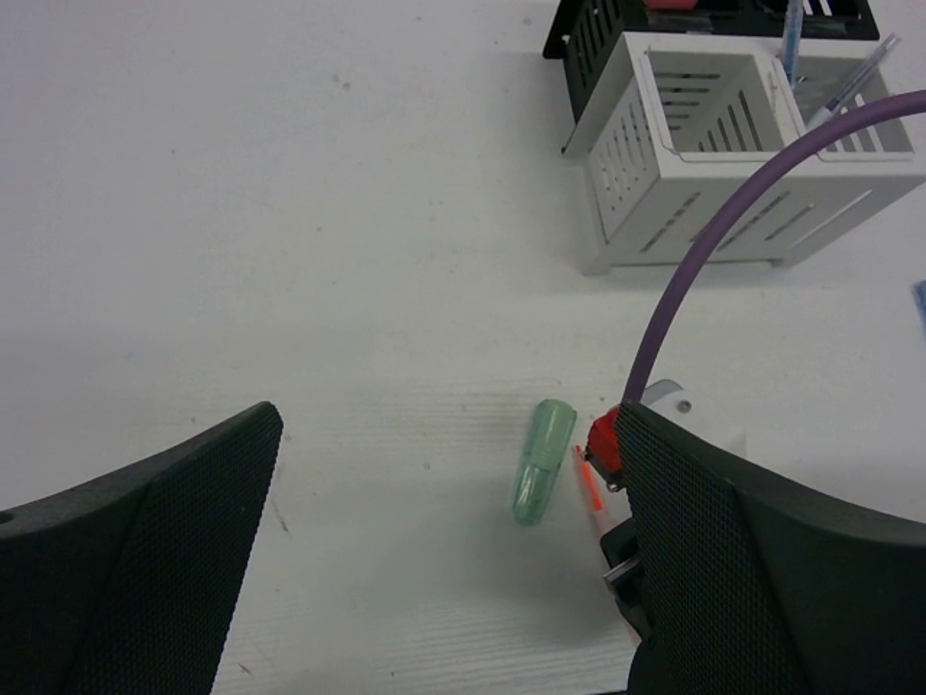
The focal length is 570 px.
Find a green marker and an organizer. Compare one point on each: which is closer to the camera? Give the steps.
Green marker: pixel (543, 461), depth ≈ 37.8 cm
Organizer: pixel (724, 159), depth ≈ 32.3 cm
Compare the depths: 32.3 < 37.8
Answer: organizer
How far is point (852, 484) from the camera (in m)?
0.42
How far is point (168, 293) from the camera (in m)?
0.38
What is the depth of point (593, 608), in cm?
36.4
